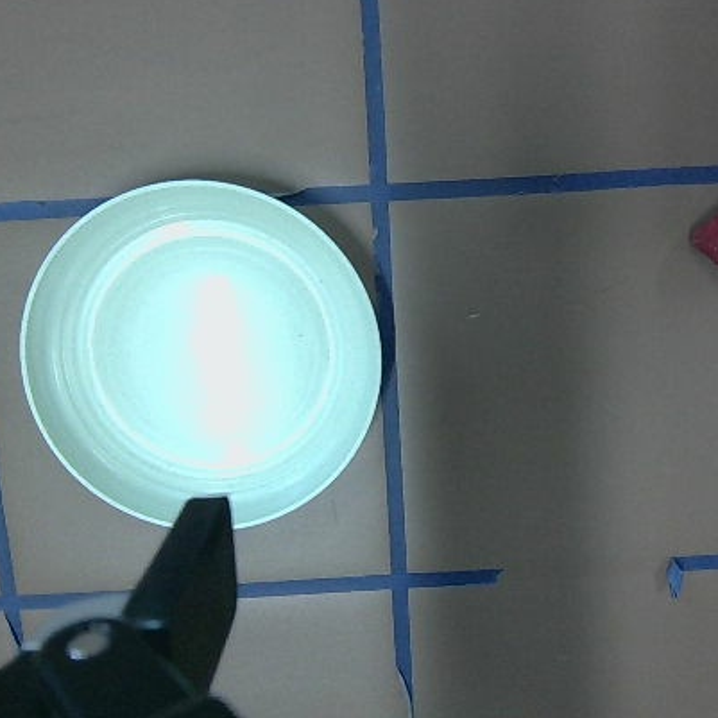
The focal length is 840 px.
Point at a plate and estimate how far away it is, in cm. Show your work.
Pixel: (199, 344)
Endpoints: (20, 345), (379, 361)
Size in the image = sqrt((379 - 20)^2 + (361 - 345)^2) = 359 px
Actual size: about 19.7 cm
Distance from the camera = focal length * actual size / size in the image = 840 * 19.7 / 359 = 46.1 cm
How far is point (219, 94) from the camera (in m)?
0.457
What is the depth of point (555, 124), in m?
0.465
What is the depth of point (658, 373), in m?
0.494
